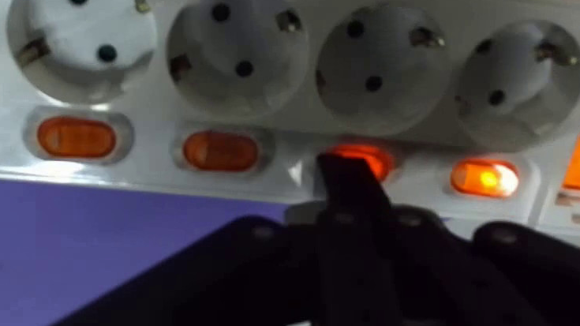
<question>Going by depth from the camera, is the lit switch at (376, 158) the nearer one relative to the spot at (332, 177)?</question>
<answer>No.</answer>
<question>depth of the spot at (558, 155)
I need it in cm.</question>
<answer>18.8 cm.</answer>
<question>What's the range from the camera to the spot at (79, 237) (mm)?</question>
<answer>211 mm.</answer>
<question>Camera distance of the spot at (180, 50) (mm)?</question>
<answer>166 mm.</answer>
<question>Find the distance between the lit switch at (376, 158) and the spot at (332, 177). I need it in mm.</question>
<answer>28 mm.</answer>
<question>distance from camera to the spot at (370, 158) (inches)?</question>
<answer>7.0 in.</answer>
